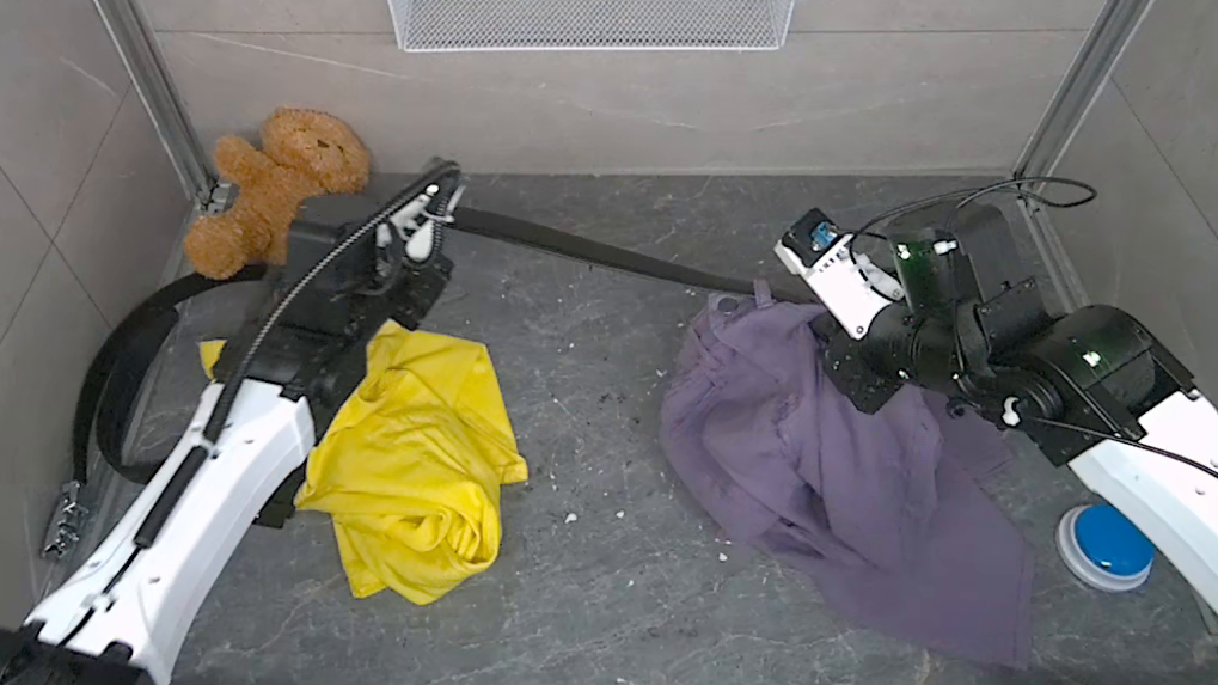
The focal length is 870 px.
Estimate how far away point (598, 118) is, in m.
1.19
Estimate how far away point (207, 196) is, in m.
1.24
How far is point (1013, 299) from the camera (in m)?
0.52
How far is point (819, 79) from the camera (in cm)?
113.2
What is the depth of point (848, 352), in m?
0.63
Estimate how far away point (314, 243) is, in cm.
58.5
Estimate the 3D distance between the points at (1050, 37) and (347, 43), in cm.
88.4
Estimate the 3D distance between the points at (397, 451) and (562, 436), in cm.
19.1
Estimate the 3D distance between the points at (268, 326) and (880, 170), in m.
0.96
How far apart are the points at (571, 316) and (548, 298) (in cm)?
3.9
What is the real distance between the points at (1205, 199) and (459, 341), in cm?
85.4
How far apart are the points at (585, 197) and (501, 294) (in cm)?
20.6
